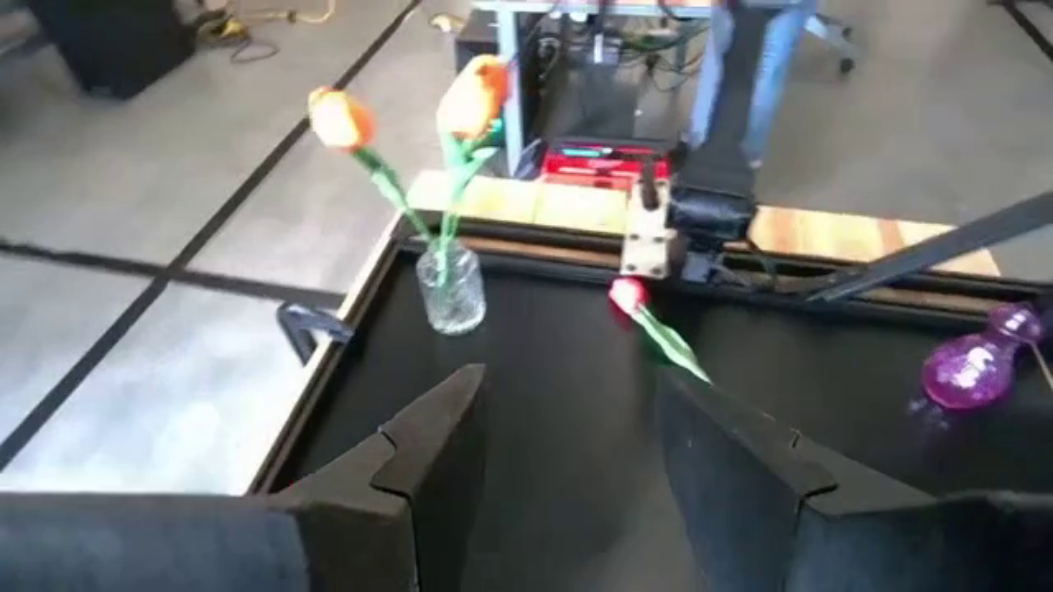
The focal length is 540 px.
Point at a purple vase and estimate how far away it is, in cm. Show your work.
Location: (966, 372)
Edges: (969, 335), (1007, 392)
Apparent size = √((1007 - 969)² + (392 - 335)²) = 69 px
True size ≈ 6.5 cm
Depth = focal length × true size / apparent size = 540 × 6.5 / 69 = 50.9 cm
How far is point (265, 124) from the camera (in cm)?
270.9
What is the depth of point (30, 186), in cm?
240.3
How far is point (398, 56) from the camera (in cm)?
315.0
